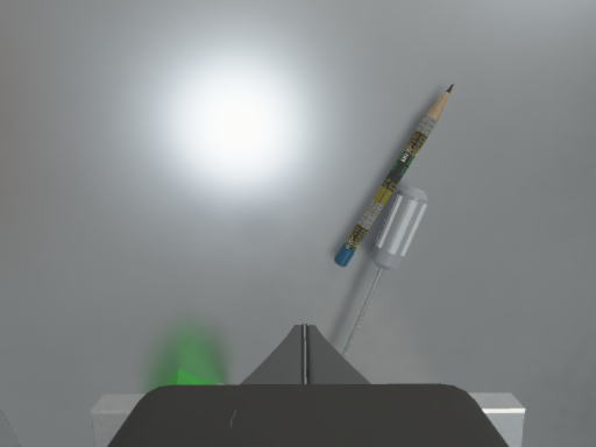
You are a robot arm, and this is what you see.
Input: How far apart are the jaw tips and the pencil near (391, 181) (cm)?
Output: That's about 8.0 centimeters.
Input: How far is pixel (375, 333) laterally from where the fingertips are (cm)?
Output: Roughly 4.1 centimeters right for pixel (375, 333).
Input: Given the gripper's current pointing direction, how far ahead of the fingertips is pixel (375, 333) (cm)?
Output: Approximately 7.0 centimeters.
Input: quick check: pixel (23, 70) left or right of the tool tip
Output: For pixel (23, 70), it's left.
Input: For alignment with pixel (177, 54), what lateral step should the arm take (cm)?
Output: 4.8 centimeters left or so.
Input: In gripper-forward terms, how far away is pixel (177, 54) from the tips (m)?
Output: Around 0.020 meters forward.
